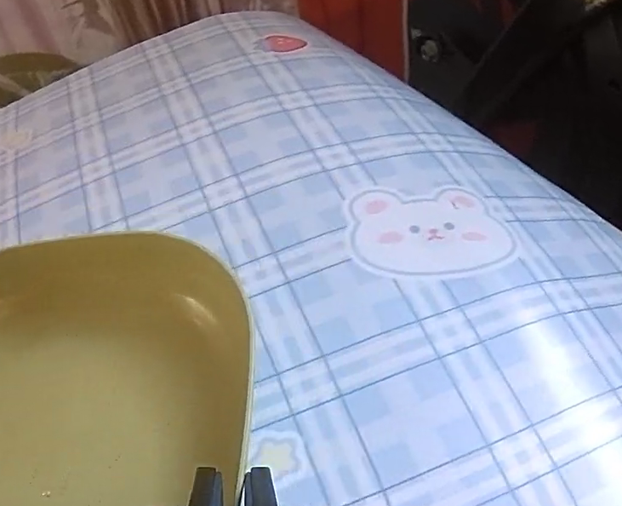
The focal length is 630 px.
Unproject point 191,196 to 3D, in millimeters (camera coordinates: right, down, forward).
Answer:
(-50, -25, 270)

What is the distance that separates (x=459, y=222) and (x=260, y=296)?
0.275 feet

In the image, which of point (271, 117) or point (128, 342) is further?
point (271, 117)

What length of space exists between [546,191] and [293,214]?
0.395 ft

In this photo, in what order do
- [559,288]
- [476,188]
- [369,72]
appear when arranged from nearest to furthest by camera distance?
[559,288] < [476,188] < [369,72]

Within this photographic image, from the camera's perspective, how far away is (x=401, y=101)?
320 millimetres

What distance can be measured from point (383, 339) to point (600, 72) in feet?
1.25

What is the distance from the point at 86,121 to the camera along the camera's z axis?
1.086ft

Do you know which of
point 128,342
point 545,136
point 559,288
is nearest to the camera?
point 128,342

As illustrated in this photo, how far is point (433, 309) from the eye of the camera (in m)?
0.22

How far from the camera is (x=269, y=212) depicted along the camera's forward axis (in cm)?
25.7

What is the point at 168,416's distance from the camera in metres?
0.17

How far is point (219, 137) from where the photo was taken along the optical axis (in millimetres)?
296

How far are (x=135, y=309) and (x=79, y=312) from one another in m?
0.02

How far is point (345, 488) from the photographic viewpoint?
17.8 centimetres

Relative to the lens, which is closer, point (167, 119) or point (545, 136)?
point (167, 119)

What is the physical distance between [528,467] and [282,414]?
7.9 centimetres

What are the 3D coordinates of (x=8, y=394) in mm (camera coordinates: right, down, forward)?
(-97, 44, 186)

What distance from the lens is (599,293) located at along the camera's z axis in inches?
8.98

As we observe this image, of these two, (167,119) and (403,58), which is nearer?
(167,119)

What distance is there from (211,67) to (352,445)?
235mm

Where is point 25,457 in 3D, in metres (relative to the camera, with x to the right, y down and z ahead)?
(-0.086, 0.061, 0.173)

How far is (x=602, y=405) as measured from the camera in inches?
7.46
